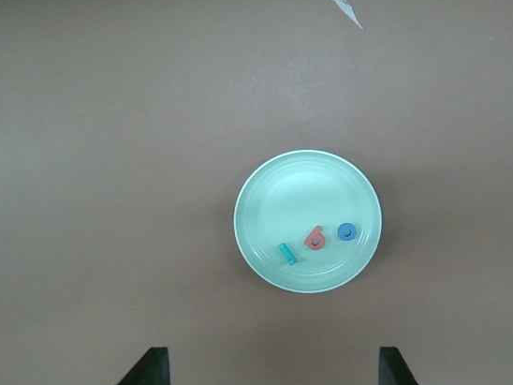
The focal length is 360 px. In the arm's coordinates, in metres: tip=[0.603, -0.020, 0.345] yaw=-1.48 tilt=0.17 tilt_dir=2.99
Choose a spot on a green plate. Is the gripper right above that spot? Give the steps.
Green plate: at (304, 190)
Spot straight below the gripper: (300, 199)
Offset right in the image ≈ 0.006 m
Offset up in the image ≈ 0.012 m
Image right, in the arm's axes = (cos(yaw), sin(yaw)) = (cos(-1.48), sin(-1.48)) = (0.091, -0.996)
Image up, in the arm's axes = (-sin(yaw), cos(yaw)) = (0.996, 0.091)
Move = offset right * image right + offset up * image up = 0.006 * (0.091, -0.996) + 0.012 * (0.996, 0.091) = (0.012, -0.005) m
Target = tip + move = (0.603, -0.020) + (0.012, -0.005) = (0.615, -0.025) m
Length of the move = sqrt(0.012^2 + (-0.005)^2) = 0.013 m
Lined up (within 0.02 m)? 0.013 < 0.02, so yes
